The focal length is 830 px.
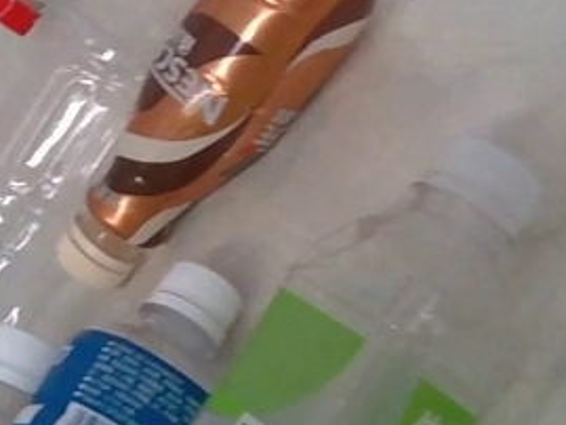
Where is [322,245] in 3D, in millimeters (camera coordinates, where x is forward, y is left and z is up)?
(309, -15, -12)

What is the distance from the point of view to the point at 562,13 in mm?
294

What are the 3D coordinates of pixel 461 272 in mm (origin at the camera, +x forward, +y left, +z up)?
(221, -47, -16)

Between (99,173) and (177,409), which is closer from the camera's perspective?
(177,409)

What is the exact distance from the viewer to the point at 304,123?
0.34 meters

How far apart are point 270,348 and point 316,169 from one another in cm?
11.5

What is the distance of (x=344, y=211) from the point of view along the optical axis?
307 mm

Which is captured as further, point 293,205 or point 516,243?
point 293,205

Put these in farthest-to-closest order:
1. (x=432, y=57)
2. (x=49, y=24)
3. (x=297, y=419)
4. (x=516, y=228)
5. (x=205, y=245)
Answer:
(x=49, y=24), (x=205, y=245), (x=432, y=57), (x=516, y=228), (x=297, y=419)

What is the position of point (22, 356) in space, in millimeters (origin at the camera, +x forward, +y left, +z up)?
(307, 99, -55)

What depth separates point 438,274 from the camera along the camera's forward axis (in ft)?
0.71

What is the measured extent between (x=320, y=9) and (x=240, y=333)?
0.12 m

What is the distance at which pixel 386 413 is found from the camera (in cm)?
20.6

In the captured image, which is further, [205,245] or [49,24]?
[49,24]

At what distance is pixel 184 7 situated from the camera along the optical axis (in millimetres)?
431

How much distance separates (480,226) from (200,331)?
0.11 metres

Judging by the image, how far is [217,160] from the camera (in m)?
0.32

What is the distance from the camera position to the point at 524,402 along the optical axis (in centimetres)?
23.6

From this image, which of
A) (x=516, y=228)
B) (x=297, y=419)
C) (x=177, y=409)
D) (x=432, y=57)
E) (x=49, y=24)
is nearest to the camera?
(x=297, y=419)

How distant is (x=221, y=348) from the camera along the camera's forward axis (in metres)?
0.30

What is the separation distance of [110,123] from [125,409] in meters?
0.14

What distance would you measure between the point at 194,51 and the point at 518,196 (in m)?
0.14

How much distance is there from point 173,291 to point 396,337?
0.11 meters
